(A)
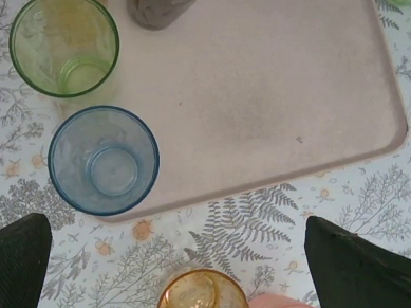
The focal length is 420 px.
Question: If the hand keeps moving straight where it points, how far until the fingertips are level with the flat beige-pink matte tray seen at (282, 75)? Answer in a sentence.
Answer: Ignoring sideways offset, the flat beige-pink matte tray seen at (282, 75) is ahead of the fingertips along the gripper's pointing direction by 30.9 cm.

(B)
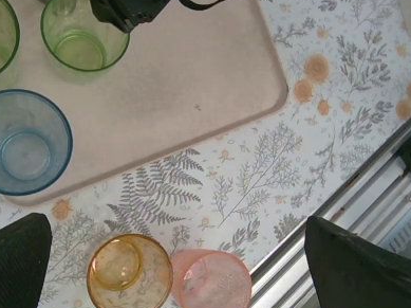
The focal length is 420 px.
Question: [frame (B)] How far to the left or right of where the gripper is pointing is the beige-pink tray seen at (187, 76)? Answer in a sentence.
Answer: I need to move sideways to line up with the beige-pink tray seen at (187, 76), and the move is 1.3 cm right.

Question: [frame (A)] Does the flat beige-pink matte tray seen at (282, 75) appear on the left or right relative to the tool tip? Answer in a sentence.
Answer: To line up with the flat beige-pink matte tray seen at (282, 75), the gripper must shift right.

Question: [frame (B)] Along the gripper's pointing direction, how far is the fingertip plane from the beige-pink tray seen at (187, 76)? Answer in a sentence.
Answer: The remaining forward travel before the fingers are even with the beige-pink tray seen at (187, 76) is 33.9 cm.

